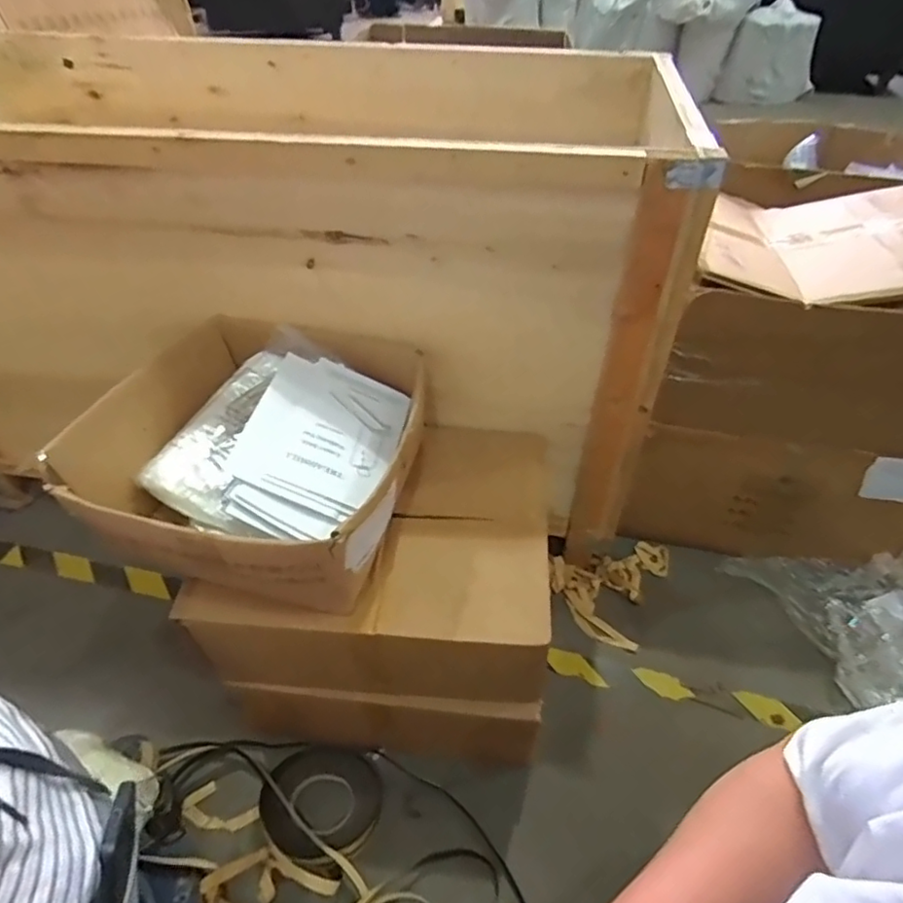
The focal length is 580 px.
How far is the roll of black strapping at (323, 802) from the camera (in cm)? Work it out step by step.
Edges: (258, 806), (382, 806)
Physical size ≈ 17.4 cm
Size in the image = 382 - 258 = 124 px
Depth = focal length × physical size / size in the image = 580 × 17.4 / 124 = 81.4 cm
